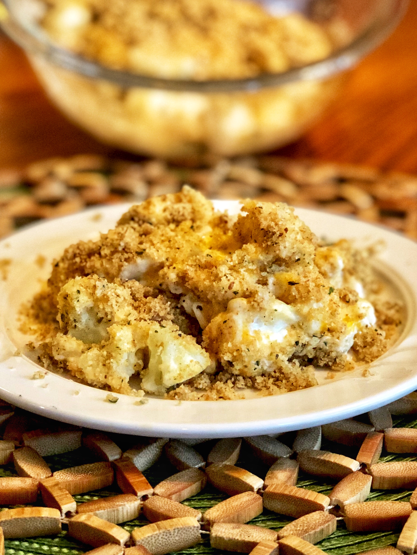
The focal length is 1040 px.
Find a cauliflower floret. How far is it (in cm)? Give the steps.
Location: (122, 336)
Opposite edges: (59, 309), (201, 370)
Size in the image = √((201 − 59)² + (370 − 309)²) = 155 px
Real size ≈ 6.0 cm
Distance = focal length × real size ÷ size in the image = 1040 × 6.0 ÷ 155 = 40.3 cm
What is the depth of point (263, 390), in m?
0.401
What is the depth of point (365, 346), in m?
0.424
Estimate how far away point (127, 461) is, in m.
0.389
